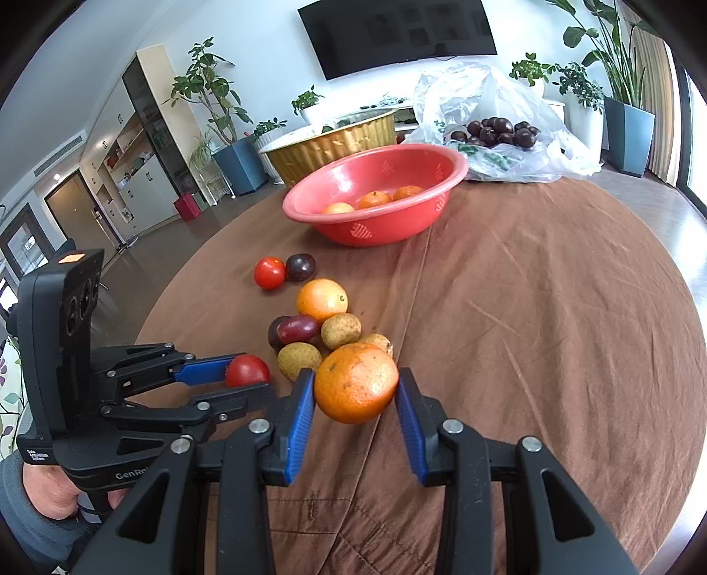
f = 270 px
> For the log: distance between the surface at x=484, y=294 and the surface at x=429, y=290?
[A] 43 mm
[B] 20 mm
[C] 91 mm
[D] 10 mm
A
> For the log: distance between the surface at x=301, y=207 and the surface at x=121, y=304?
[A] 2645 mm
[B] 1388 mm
A
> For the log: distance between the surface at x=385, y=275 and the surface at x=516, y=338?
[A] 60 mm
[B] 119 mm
B
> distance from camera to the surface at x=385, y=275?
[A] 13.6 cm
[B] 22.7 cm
B
